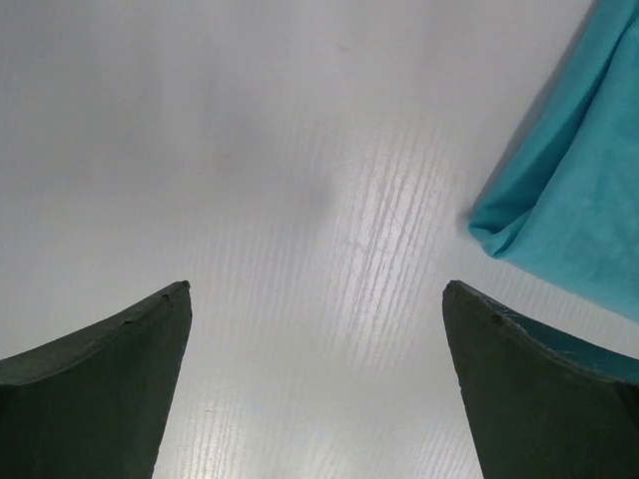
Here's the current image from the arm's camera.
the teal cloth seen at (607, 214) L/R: right
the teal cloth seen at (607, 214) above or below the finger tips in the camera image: above
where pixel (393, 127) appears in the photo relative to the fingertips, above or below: above
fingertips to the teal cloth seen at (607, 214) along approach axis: 6.8 centimeters
